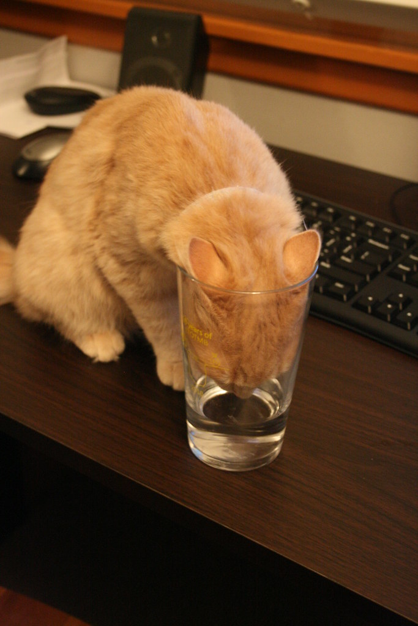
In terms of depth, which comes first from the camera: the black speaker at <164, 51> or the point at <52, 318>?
The point at <52, 318>.
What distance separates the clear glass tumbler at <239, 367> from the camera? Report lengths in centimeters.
66.0 cm.
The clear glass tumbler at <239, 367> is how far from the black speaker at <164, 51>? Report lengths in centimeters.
65.6 cm.
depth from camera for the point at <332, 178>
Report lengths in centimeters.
113.2 cm.
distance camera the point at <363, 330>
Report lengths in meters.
0.836 m.
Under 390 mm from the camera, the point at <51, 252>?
No.
